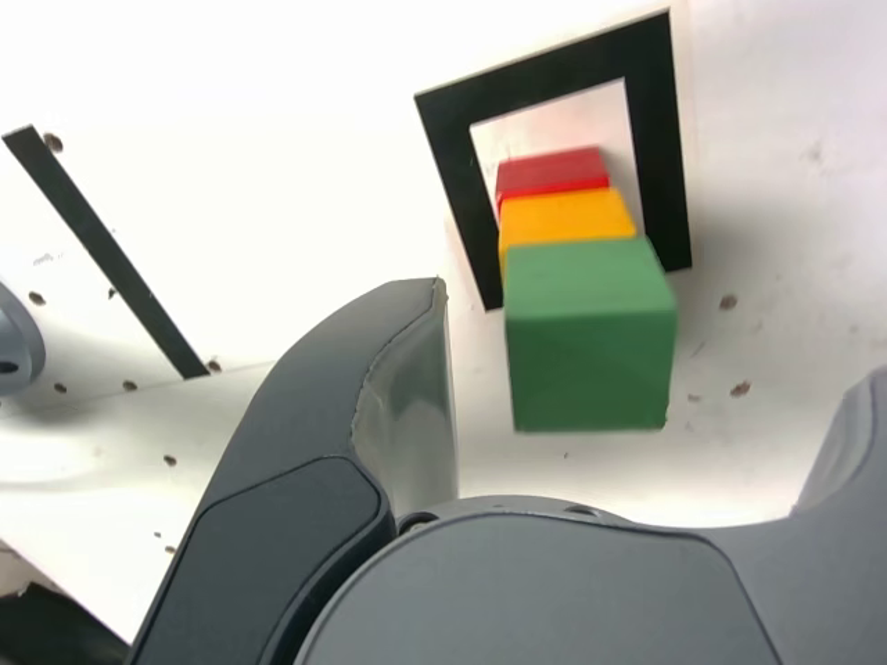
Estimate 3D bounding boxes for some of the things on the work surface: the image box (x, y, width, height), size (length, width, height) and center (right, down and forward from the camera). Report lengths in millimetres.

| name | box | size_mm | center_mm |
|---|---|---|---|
| red cube | [496, 147, 114, 61] | [39, 7, 37] | [40, -63, 207] |

